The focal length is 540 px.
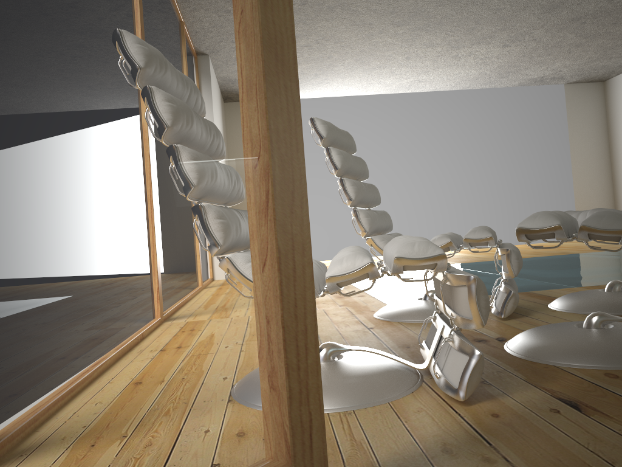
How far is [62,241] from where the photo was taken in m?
0.57

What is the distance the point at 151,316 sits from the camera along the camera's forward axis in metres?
0.64

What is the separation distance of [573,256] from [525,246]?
2428 millimetres

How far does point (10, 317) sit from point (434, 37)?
19.6 feet

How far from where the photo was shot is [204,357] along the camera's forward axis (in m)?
0.70

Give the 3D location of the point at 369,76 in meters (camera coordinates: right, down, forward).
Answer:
(0.78, -1.88, 7.18)

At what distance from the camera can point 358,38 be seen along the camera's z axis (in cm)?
573

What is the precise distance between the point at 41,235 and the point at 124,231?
9cm

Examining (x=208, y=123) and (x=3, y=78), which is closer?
(x=3, y=78)

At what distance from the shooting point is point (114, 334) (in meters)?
0.60

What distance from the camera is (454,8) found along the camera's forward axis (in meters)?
5.11

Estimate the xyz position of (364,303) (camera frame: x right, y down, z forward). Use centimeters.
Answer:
(31, 50, 311)

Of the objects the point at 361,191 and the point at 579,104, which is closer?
the point at 361,191

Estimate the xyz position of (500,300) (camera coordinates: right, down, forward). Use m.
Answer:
(0.80, 0.35, 2.27)

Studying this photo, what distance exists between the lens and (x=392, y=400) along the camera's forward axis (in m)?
1.32

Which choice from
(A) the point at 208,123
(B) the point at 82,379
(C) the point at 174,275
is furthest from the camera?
(A) the point at 208,123

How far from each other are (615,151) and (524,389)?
8286 millimetres

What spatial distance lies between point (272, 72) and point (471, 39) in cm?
582

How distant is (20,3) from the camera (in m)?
0.55

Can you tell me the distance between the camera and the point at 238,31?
790 millimetres

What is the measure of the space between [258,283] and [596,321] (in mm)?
1330

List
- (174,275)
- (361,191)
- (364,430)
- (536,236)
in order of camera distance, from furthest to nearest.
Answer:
(361,191) → (536,236) → (364,430) → (174,275)

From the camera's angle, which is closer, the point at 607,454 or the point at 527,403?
the point at 607,454
